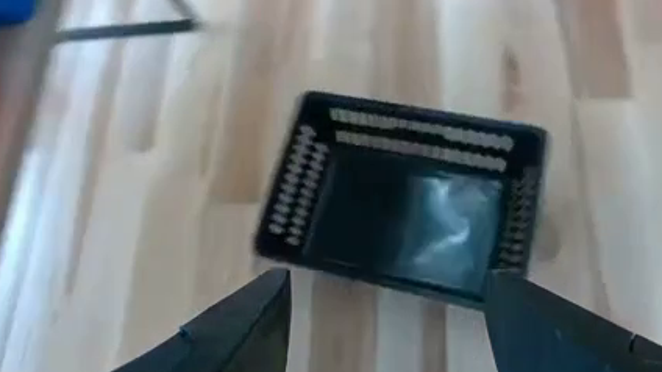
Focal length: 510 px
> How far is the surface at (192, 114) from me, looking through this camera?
41.2cm
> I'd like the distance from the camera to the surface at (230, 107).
40.8cm
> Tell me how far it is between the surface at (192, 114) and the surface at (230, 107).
3.2cm
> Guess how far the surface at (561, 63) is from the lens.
36.8cm
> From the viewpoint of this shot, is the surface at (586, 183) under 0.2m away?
no
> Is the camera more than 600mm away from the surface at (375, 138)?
no
